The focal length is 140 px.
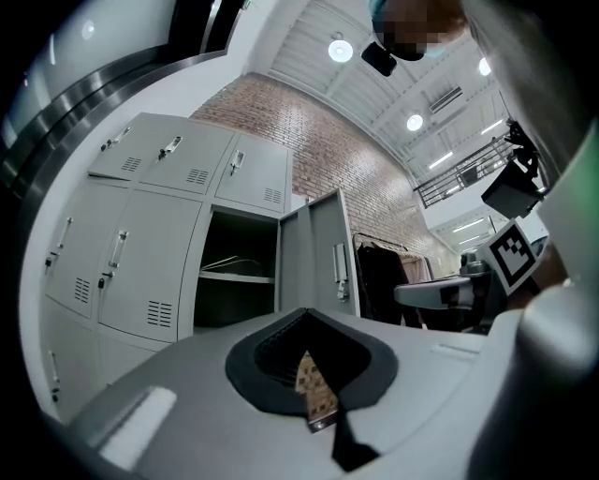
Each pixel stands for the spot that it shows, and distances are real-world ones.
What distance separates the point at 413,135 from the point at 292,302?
6.142m

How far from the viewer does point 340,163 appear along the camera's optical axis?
70.19 inches

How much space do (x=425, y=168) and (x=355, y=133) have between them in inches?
157.76

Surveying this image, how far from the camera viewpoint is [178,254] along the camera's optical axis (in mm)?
321

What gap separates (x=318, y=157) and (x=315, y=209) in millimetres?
1492

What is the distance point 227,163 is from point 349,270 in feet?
1.913

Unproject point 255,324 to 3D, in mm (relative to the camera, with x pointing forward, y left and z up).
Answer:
(78, 28, -55)

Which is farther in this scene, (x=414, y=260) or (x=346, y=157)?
(x=346, y=157)

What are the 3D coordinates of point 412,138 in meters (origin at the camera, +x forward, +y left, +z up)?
(3.496, -3.865, 3.434)

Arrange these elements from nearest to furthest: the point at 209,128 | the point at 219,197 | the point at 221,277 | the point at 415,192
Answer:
the point at 221,277 < the point at 219,197 < the point at 209,128 < the point at 415,192

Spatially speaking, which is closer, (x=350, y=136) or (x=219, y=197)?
(x=219, y=197)

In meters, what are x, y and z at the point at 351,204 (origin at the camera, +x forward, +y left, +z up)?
(1.543, -0.586, 0.376)

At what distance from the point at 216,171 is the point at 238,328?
0.573 metres

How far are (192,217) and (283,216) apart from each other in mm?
315

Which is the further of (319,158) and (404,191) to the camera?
(404,191)

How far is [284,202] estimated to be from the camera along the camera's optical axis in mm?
563

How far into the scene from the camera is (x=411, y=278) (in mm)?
1176

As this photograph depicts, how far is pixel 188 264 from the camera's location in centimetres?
32.7

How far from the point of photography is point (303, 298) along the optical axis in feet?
1.149

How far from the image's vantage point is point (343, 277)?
11.34 inches

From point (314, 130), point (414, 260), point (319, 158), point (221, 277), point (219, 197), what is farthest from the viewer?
point (314, 130)

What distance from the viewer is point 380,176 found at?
242.6 centimetres

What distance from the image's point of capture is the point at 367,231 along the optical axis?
59.88 inches
